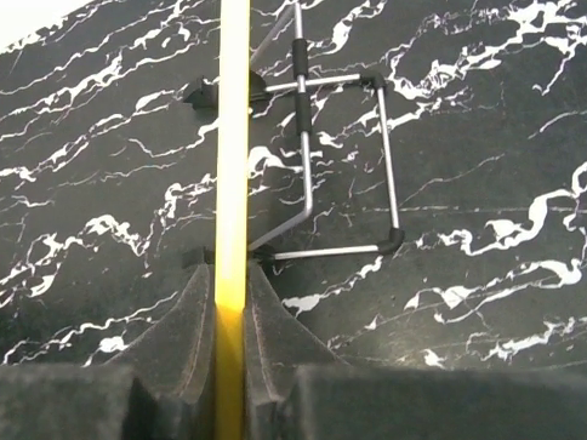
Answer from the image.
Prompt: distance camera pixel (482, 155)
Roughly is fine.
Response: The depth is 0.42 meters.

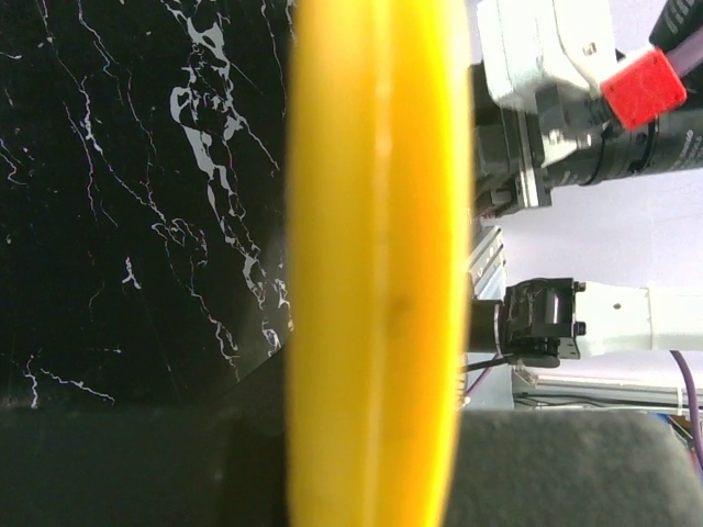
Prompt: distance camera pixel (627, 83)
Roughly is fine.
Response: The depth is 0.15 meters.

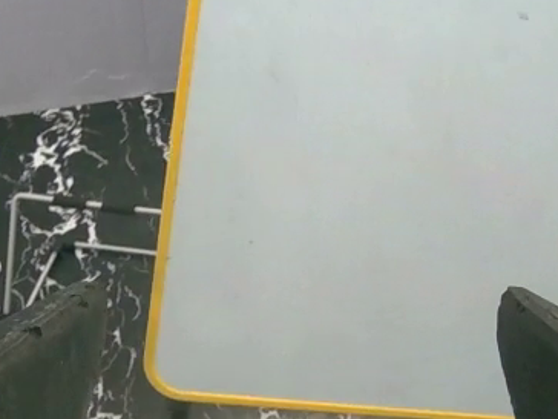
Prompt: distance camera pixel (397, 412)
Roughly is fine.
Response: The depth is 0.41 meters.

